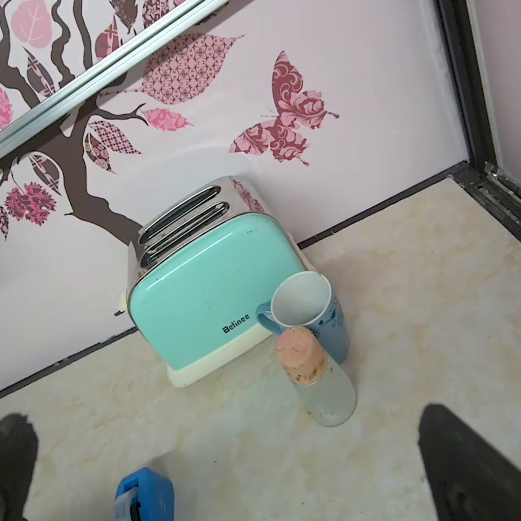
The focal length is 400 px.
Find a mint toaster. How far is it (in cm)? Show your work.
Pixel: (214, 255)
Endpoints: (136, 324), (284, 231)
Size in the image = sqrt((284 - 136)^2 + (324 - 231)^2) = 175 px
Physical size ≈ 24.2 cm
Depth = focal length * physical size / size in the image = 400 * 24.2 / 175 = 55.3 cm
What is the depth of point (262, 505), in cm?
45.5
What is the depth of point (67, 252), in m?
0.760
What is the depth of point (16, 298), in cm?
80.0
